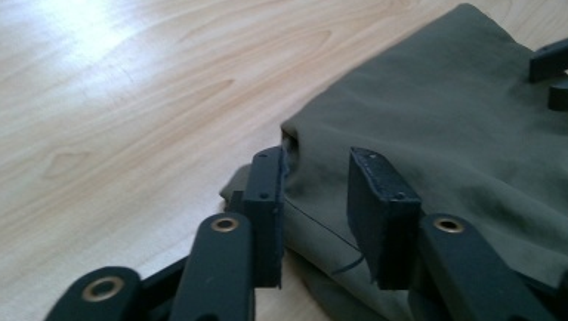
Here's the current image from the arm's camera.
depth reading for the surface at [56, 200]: 0.147 m
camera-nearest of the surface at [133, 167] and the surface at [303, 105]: the surface at [133, 167]
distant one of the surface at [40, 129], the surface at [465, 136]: the surface at [465, 136]
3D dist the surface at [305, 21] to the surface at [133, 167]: 0.173 m
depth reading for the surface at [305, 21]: 0.253 m
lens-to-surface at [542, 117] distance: 0.227 m
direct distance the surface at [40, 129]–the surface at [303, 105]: 0.144 m
